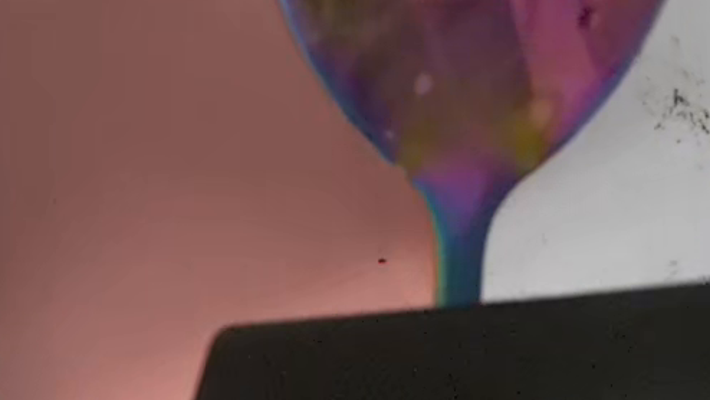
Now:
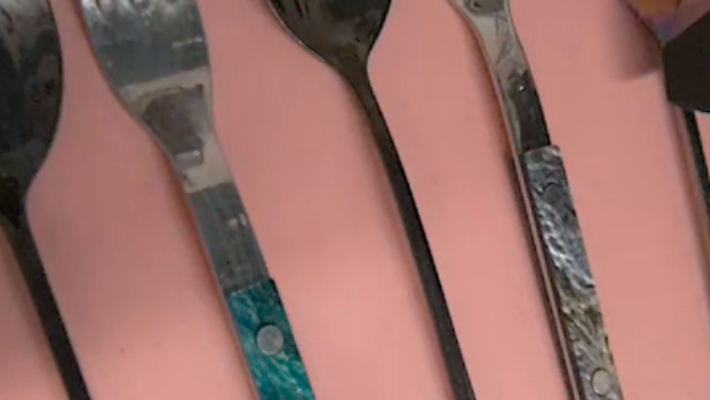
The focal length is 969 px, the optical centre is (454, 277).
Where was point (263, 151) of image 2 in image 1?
out of view
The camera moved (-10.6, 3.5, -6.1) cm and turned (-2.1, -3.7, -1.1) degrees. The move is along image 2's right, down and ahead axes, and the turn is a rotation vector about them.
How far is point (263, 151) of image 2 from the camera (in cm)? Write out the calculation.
Match in image 1: out of view, so can't triangulate
Estimated depth: about 22.7 cm
